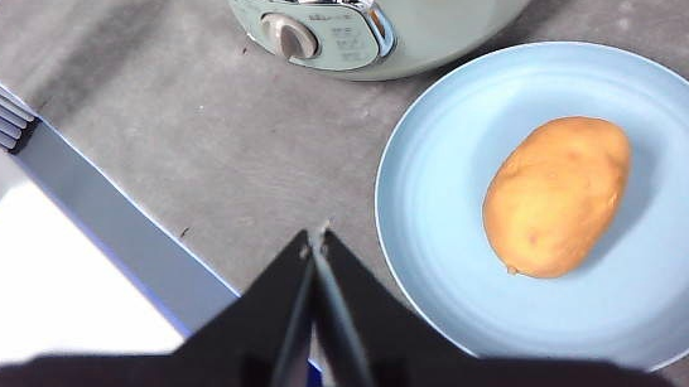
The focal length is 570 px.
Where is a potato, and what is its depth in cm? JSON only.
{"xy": [553, 198], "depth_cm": 28.5}
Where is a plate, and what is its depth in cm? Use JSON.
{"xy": [631, 309], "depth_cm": 30.2}
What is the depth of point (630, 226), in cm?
31.9
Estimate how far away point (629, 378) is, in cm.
5.6
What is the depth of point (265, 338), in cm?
8.3
